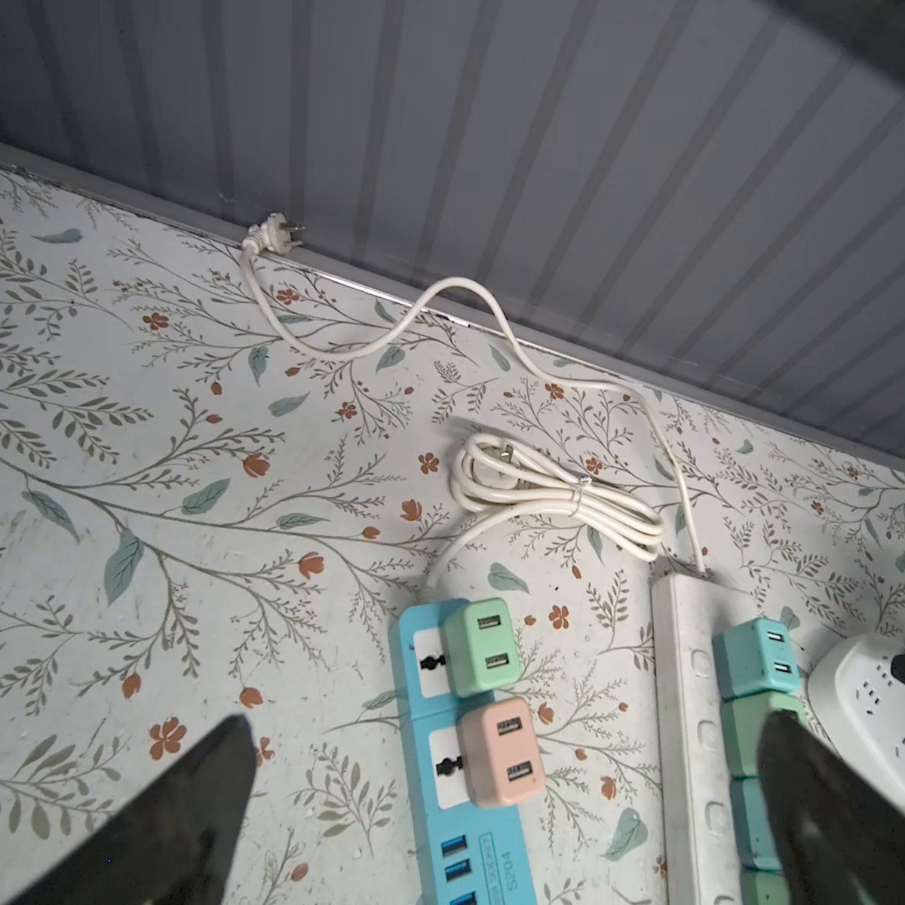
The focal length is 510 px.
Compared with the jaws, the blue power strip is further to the left in the image.
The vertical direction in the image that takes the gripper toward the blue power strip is down.
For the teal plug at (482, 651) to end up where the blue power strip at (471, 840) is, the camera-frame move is 0.005 metres left, 0.089 metres down and 0.000 metres back.
